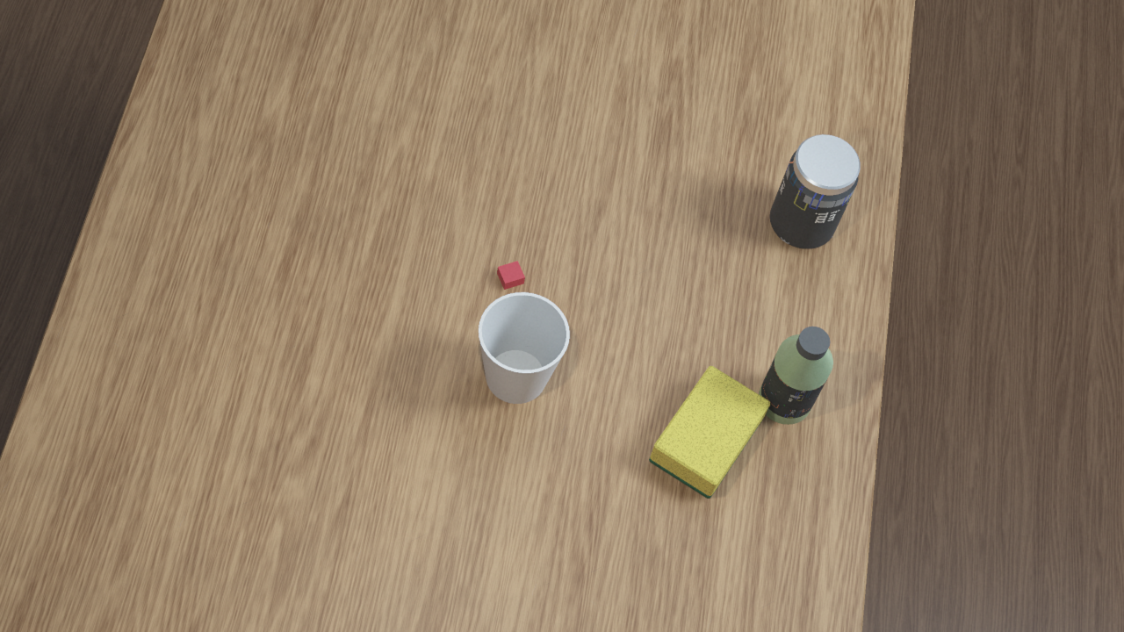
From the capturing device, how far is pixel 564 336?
168.6 cm

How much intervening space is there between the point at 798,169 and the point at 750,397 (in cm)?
23.7

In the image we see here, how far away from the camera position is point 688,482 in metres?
1.710

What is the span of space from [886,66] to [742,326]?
392mm

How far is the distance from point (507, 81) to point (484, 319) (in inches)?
14.32

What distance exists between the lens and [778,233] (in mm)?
1859

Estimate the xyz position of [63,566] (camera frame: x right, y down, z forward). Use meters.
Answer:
(-0.460, 0.231, 1.615)

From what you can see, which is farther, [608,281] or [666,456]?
[608,281]

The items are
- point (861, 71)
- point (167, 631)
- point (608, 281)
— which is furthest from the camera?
point (861, 71)

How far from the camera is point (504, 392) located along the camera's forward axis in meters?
1.719

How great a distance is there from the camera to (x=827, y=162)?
177.4cm

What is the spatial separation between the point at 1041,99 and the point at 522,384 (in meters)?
1.803

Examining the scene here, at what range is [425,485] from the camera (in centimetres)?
169.1

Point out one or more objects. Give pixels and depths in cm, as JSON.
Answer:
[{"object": "bottle", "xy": [797, 376], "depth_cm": 168.1}, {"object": "sponge", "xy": [709, 432], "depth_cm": 170.8}]

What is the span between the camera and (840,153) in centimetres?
178.2

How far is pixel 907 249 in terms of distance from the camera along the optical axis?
2.989 metres

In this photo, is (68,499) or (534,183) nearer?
(68,499)

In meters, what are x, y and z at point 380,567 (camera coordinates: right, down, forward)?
(-0.171, 0.237, 1.647)
